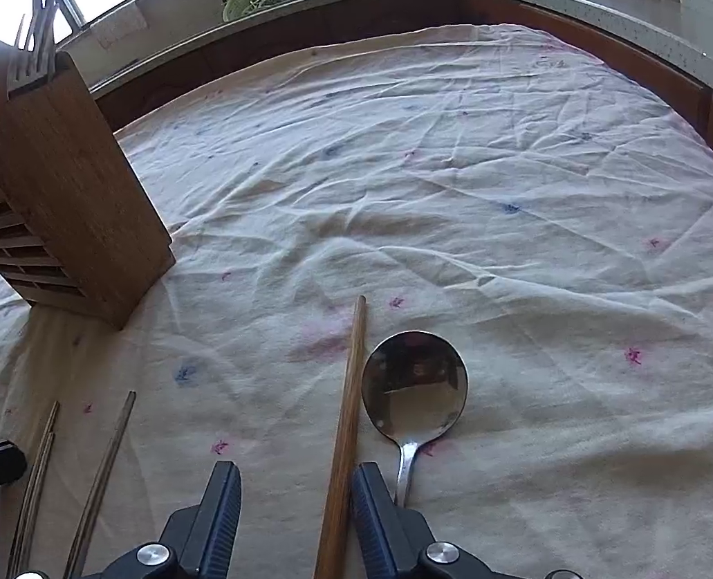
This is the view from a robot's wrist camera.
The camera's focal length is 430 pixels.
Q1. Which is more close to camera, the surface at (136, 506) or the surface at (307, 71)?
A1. the surface at (136, 506)

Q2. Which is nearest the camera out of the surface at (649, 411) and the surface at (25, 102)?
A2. the surface at (649, 411)

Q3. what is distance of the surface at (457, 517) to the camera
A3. 11 cm

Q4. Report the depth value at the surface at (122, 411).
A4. 16 cm

